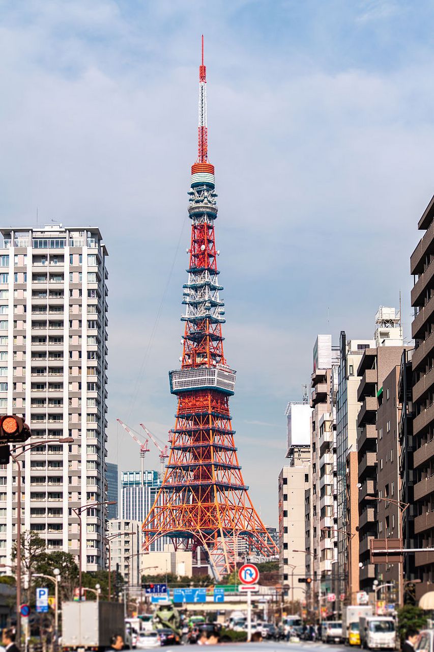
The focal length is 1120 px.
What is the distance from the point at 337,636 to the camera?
7781 centimetres

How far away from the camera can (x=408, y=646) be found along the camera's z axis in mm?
40281

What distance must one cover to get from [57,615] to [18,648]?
24.6 meters

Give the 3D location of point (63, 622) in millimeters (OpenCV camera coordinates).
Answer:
(-6870, 13273, 50438)

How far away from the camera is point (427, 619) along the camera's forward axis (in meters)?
63.4

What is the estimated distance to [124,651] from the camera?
3272 centimetres

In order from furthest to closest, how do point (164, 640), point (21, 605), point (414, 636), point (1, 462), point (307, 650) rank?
point (164, 640), point (21, 605), point (414, 636), point (1, 462), point (307, 650)

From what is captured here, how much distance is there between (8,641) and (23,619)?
434 inches

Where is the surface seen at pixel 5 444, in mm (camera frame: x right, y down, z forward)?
(-4977, 2782, 26438)

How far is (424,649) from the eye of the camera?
4434cm

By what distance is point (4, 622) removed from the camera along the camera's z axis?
254ft

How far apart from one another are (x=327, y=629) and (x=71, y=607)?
32944mm

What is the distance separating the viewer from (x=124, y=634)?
57.3 metres

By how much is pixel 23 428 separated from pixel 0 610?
2119 inches

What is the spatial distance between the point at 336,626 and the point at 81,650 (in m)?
31.8

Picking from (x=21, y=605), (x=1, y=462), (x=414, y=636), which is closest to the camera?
(x=1, y=462)

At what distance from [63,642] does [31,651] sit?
13.5 m

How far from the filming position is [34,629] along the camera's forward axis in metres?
76.8

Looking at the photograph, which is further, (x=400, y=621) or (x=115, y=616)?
(x=400, y=621)

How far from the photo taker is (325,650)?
23.7 m

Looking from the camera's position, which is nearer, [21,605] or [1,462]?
[1,462]

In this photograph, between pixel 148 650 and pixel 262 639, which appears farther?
pixel 262 639

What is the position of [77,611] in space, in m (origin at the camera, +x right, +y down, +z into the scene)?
(-6.28, 12.80, 50.47)
